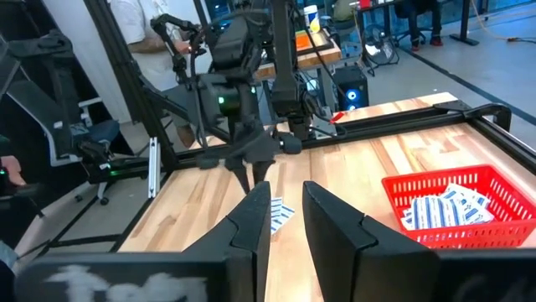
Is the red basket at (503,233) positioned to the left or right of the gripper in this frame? right
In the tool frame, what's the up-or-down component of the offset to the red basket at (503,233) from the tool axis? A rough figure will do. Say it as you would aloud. down fifteen centimetres
